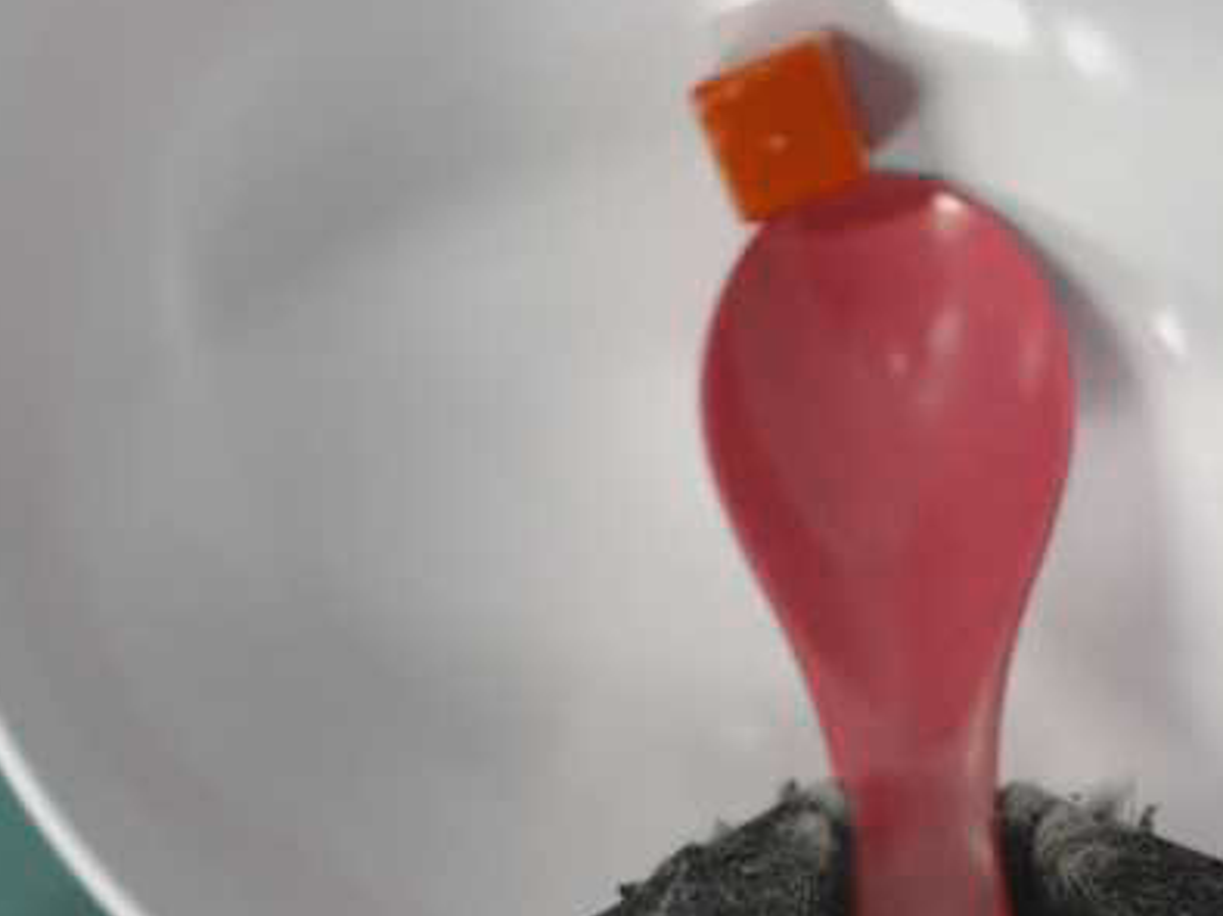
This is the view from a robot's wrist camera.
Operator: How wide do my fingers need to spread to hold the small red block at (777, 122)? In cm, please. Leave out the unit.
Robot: 1.5
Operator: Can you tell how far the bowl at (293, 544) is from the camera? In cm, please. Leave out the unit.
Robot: 21.5
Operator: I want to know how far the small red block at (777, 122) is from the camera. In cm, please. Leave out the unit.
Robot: 19.8
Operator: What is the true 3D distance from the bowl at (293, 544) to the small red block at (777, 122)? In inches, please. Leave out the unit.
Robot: 2.7
